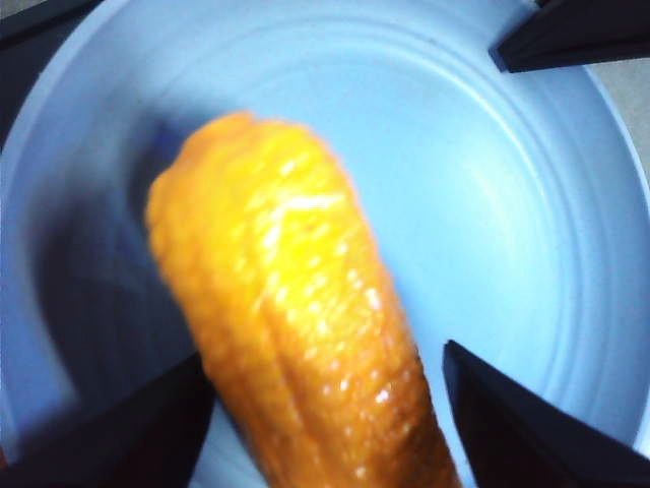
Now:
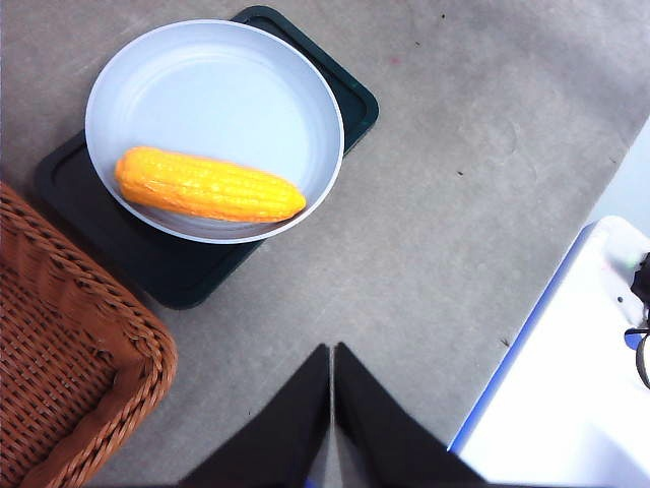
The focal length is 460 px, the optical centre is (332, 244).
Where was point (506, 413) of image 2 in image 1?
out of view
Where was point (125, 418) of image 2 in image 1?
out of view
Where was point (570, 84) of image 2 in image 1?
out of view
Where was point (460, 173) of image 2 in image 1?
hidden
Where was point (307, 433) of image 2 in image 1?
on the gripper
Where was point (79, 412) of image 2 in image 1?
out of view
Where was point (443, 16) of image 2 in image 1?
out of view
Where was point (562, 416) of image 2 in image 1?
out of view
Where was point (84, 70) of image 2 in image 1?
out of view
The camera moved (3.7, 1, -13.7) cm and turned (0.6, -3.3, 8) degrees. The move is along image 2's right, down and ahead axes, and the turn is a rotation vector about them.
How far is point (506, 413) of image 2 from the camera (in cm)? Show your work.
In image 1: out of view, so can't triangulate
Estimated depth ≈ 38.5 cm
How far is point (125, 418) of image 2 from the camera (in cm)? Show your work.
In image 1: out of view, so can't triangulate
Estimated depth ≈ 27.1 cm
